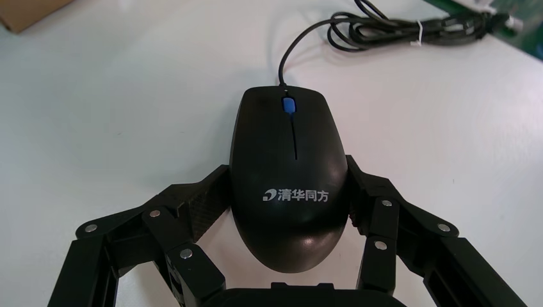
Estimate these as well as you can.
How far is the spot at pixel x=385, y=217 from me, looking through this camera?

Roughly 101 millimetres from the viewpoint.

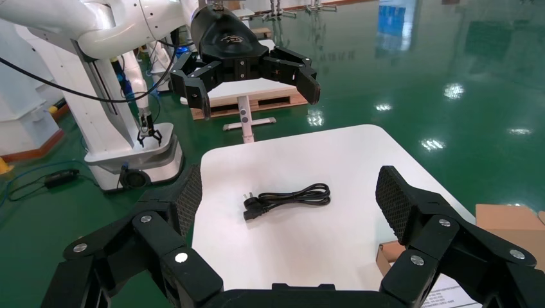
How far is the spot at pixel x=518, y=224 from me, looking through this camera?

Roughly 504 millimetres from the viewpoint.

